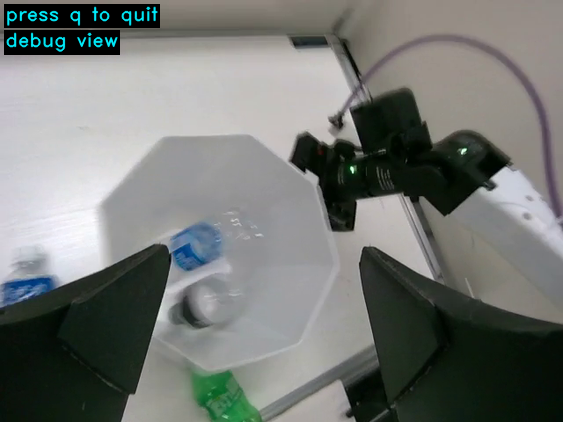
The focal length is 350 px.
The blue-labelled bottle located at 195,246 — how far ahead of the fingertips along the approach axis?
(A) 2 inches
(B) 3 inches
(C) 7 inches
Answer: C
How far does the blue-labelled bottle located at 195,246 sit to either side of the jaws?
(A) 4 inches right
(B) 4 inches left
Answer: B
